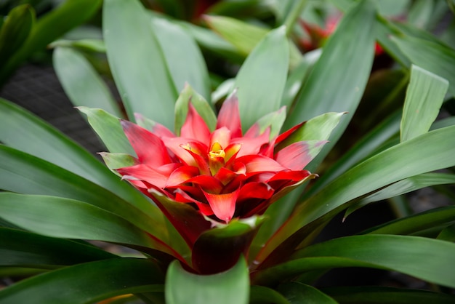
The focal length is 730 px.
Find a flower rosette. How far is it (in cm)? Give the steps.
Position in the image: (215, 174)
Endpoints: (106, 161), (315, 176)
Size in the image = sqrt((315 - 106)^2 + (176 - 161)^2) = 210 px
True size: about 11.9 cm
Distance from the camera = focal length * true size / size in the image = 730 * 11.9 / 210 = 41.4 cm
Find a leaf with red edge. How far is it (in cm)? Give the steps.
Position in the image: (224, 245)
Endpoints: (192, 267), (262, 217)
Size in the image = sqrt((262 - 192)^2 + (267 - 217)^2) = 86 px
True size: about 4.7 cm
Distance from the camera = focal length * true size / size in the image = 730 * 4.7 / 86 = 39.9 cm
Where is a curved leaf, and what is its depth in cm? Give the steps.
Position in the image: (264, 81)
Endpoints: (244, 130), (280, 27)
Size in the image = sqrt((280 - 244)^2 + (130 - 27)^2) = 109 px
True size: about 7.5 cm
Distance from the camera = focal length * true size / size in the image = 730 * 7.5 / 109 = 50.2 cm
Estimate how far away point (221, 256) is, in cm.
41.4
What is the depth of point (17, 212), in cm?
37.9
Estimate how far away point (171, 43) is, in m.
0.57
